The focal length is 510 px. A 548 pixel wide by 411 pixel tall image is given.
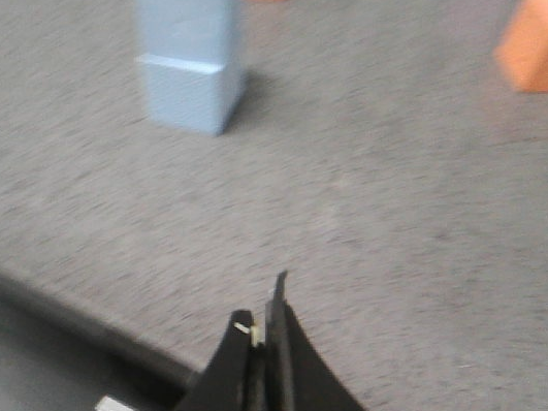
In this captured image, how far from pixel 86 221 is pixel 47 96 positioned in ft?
0.467

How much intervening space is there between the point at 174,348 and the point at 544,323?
0.218 metres

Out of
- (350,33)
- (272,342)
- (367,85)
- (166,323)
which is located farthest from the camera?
(350,33)

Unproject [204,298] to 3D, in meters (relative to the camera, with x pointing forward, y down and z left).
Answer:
(0.307, 0.057, 0.042)

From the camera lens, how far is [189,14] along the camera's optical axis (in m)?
0.334

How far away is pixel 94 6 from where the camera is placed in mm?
511

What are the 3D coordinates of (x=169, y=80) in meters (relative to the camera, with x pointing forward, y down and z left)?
(0.373, -0.092, 0.077)

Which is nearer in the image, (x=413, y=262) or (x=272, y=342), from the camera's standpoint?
(x=272, y=342)

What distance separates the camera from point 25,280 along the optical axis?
310mm

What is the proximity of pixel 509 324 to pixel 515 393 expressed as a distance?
0.138 feet

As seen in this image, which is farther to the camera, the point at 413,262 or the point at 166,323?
the point at 413,262

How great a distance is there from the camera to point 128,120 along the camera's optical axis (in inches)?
15.98

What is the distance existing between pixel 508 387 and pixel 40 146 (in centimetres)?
35.1

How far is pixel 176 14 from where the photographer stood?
33.5cm

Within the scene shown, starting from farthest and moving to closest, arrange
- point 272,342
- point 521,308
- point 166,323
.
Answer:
1. point 521,308
2. point 166,323
3. point 272,342

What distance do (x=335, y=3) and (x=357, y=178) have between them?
0.247 meters

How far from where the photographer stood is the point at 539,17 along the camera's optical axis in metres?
0.429

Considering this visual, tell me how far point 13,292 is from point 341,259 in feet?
0.684

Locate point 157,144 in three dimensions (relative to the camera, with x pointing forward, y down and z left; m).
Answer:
(0.391, -0.048, 0.090)

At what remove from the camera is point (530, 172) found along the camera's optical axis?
0.393m

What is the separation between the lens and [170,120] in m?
0.402

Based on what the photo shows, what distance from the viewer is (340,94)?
0.443m
